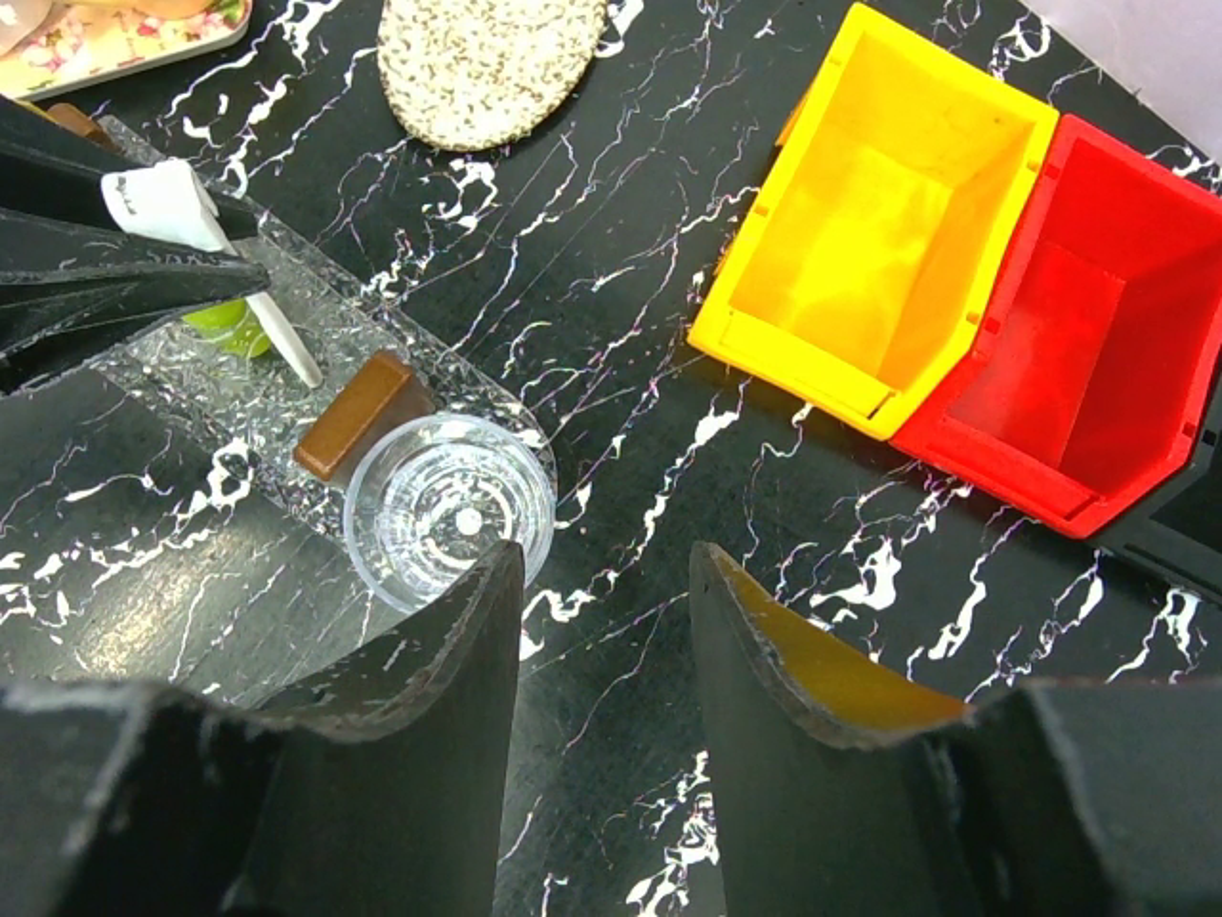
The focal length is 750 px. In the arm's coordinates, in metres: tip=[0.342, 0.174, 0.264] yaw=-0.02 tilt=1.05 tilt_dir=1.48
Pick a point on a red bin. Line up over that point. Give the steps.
Red bin: at (1072, 409)
Where the gripper would land: (563, 585)
Gap right in the image: about 0.299 m
Gap up in the image: about 0.099 m
Image right, in the arm's axes = (cos(yaw), sin(yaw)) = (cos(-0.02), sin(-0.02)) = (1.000, -0.020)
Image up, in the arm's axes = (-sin(yaw), cos(yaw)) = (0.020, 1.000)
Move = gap right * image right + gap up * image up = 0.299 * (1.000, -0.020) + 0.099 * (0.020, 1.000) = (0.301, 0.093) m
Target = tip + move = (0.342, 0.174) + (0.301, 0.093) = (0.643, 0.267) m
Distance to move = sqrt(0.301^2 + 0.093^2) = 0.315 m
Lined up before moving (within 0.02 m)? 0.315 >= 0.02, so no
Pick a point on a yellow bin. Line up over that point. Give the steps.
Yellow bin: at (850, 291)
Where the gripper would land: (563, 585)
Gap right in the image: about 0.166 m
Gap up in the image: about 0.166 m
Image right, in the arm's axes = (cos(yaw), sin(yaw)) = (cos(-0.02), sin(-0.02)) = (1.000, -0.020)
Image up, in the arm's axes = (-sin(yaw), cos(yaw)) = (0.020, 1.000)
Move = gap right * image right + gap up * image up = 0.166 * (1.000, -0.020) + 0.166 * (0.020, 1.000) = (0.169, 0.163) m
Target = tip + move = (0.342, 0.174) + (0.169, 0.163) = (0.511, 0.337) m
Distance to move = sqrt(0.169^2 + 0.163^2) = 0.235 m
Lined up before moving (within 0.02 m)? 0.235 >= 0.02, so no
